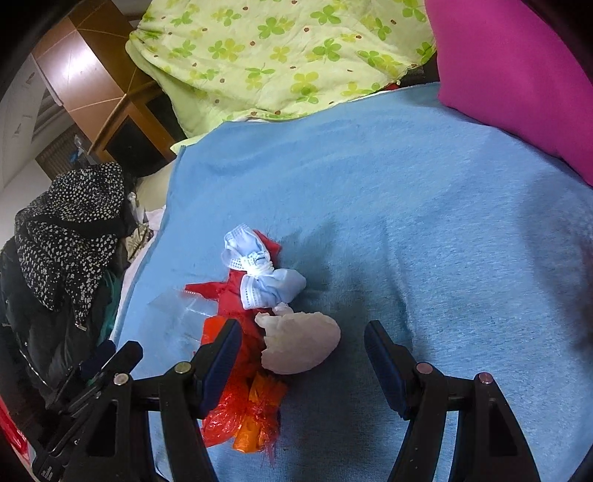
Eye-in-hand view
[request] In terms of distance to the camera, which is greater: the mask seen at (x=259, y=267) or the tissue wad seen at (x=304, y=345)?
1. the mask
2. the tissue wad
[reply] 1
[request] The spot at (x=412, y=293) or the plastic bag seen at (x=237, y=419): which one is nearer the camera?
1. the plastic bag seen at (x=237, y=419)
2. the spot at (x=412, y=293)
[reply] 1
[request] From this vantage point, how far off is the spot at (x=341, y=169)?
1. 12 centimetres
2. 8 centimetres
3. 29 centimetres
4. 19 centimetres
[reply] 3
